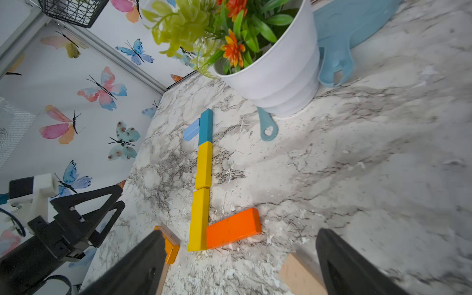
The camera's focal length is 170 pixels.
### Is the yellow block @ (200, 202) less than 9 cm from where the fingers end? (yes/no)
no

### How far do I need to slide sideways to line up with the light-blue block @ (192, 130)?
left: 11.1 cm

### how far the orange block @ (240, 226) from gripper fingers
13.5 cm

### What's the camera depth reading for the light-blue block @ (192, 130)?
40.1 cm

